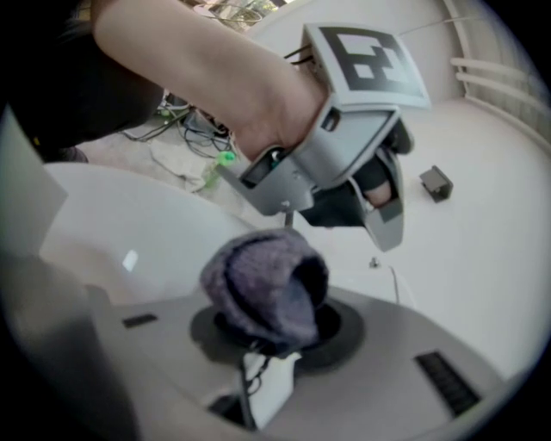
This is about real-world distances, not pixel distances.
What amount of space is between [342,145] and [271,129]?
0.054 metres

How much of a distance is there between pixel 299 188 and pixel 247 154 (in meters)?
0.054

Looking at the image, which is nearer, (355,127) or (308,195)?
(355,127)

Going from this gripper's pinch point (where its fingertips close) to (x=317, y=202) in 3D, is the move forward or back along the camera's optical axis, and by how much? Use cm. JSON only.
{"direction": "forward", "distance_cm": 3.1}

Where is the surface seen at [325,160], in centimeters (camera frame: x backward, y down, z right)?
(-7.2, -3.5, 2.9)

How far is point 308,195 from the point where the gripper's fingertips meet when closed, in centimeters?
8.1

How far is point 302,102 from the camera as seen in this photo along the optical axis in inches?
2.49

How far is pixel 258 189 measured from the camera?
0.359ft

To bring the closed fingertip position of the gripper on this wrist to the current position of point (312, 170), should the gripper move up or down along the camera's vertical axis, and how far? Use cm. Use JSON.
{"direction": "up", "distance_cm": 8.6}

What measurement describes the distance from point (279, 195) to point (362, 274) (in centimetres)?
31.6

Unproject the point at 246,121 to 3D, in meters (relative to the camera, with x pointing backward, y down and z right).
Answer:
(-0.087, -0.077, -0.023)

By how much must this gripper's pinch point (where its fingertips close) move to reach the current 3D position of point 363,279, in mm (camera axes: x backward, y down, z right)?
(-163, 97, 222)

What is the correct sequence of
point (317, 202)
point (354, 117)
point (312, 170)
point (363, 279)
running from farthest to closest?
point (363, 279), point (317, 202), point (312, 170), point (354, 117)

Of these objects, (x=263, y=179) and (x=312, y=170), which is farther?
(x=263, y=179)

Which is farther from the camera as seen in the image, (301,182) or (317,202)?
(317,202)

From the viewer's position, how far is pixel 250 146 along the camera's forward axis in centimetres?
10.0

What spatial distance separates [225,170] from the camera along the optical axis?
10.7 centimetres

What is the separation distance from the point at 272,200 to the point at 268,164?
3.3cm

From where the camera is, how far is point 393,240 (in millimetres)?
111

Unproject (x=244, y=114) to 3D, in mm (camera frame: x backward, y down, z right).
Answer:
(-82, -79, -25)

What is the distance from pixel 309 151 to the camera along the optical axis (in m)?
0.072

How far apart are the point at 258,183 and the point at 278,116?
0.054 meters

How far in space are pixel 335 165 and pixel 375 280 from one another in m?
0.329

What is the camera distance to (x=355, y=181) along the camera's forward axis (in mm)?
96

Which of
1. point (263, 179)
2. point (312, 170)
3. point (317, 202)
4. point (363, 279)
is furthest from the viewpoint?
point (363, 279)

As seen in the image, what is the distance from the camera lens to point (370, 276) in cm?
26.6

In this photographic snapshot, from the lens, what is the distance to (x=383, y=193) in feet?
0.302
